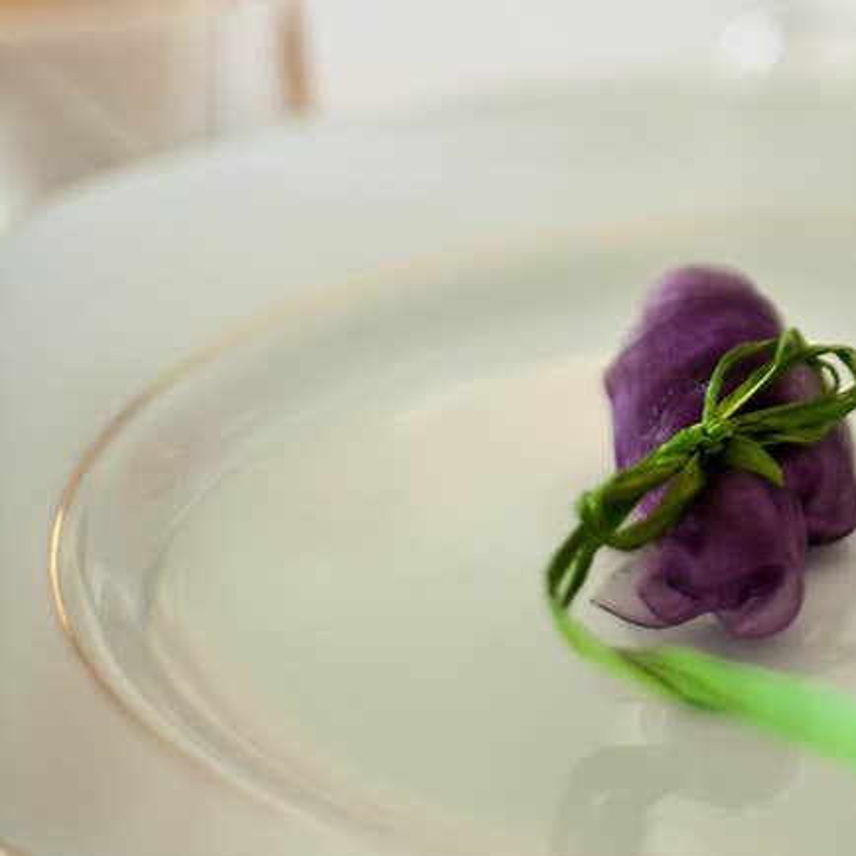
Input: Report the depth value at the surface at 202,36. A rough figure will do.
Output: approximately 0.60m
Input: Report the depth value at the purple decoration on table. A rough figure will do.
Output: approximately 0.50m
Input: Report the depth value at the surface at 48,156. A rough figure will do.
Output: approximately 0.59m
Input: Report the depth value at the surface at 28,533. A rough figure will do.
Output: approximately 0.50m
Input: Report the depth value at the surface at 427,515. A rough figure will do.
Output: approximately 0.52m
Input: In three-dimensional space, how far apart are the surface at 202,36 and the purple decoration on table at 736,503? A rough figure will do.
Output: approximately 0.13m
